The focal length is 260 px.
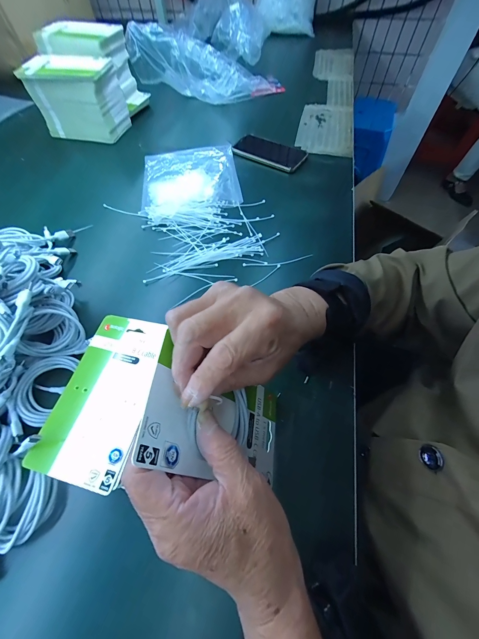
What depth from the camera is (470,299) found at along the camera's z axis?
0.915ft

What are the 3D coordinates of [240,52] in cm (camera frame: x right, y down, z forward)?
(0.5, -80.6, 79.4)

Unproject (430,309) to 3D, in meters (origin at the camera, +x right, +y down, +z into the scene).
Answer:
(0.232, -0.012, 0.319)

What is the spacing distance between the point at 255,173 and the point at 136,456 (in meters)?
0.571

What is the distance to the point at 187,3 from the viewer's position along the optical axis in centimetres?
103.9

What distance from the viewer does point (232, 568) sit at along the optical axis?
0.513 feet

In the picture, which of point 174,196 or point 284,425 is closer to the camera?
point 284,425

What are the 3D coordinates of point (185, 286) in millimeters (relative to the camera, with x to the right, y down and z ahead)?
(-88, -54, 430)

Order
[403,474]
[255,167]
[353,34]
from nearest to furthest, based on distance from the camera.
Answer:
[403,474], [255,167], [353,34]

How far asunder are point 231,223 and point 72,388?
35.8 cm

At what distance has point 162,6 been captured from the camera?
104.2 centimetres

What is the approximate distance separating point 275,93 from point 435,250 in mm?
698

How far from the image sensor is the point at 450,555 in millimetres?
200

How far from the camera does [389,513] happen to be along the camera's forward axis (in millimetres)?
249

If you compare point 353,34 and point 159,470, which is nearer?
point 159,470

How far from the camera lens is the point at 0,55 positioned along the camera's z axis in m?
0.756

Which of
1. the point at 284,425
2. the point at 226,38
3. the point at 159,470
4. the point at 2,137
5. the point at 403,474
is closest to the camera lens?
the point at 159,470

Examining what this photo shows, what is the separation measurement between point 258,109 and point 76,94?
1.554ft

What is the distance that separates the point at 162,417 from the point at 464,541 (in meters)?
0.243

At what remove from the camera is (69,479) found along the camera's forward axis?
256 millimetres

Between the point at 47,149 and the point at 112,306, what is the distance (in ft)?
1.729

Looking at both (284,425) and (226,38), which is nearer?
(284,425)

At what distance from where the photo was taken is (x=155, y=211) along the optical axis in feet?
1.584
